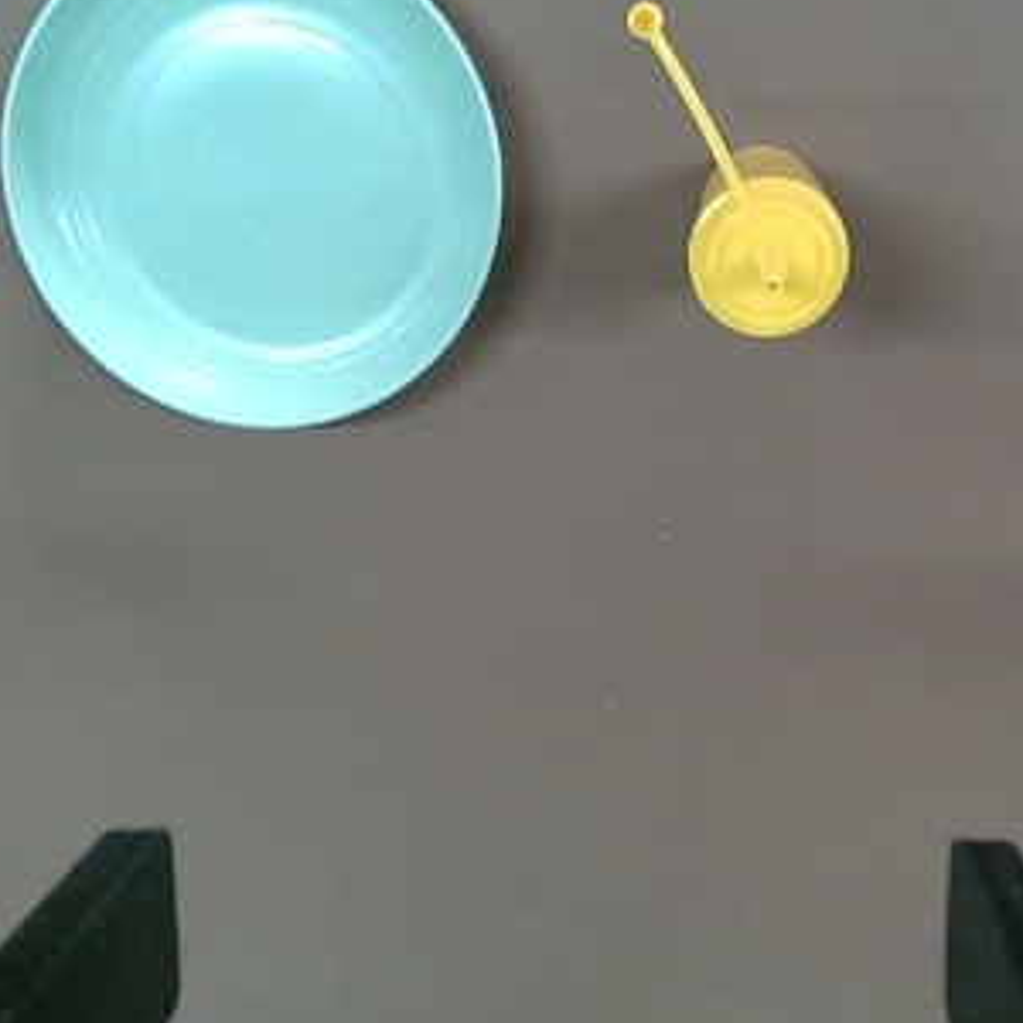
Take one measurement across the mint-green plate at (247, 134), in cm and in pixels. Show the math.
Physical span ~ 19.7 cm
Opposite edges: (5, 168), (499, 168)
Span in the image = 499 - 5 = 494 px
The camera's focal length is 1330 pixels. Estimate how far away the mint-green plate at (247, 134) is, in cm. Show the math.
Distance from the camera = focal length * physical span / span in the image = 1330 * 19.7 / 494 = 53.0 cm
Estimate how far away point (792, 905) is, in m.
0.602
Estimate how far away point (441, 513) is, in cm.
56.7
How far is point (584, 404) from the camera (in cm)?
55.2
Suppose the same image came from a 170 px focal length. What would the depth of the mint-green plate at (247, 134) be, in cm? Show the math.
Distance from the camera = focal length * physical span / span in the image = 170 * 19.7 / 494 = 6.8 cm
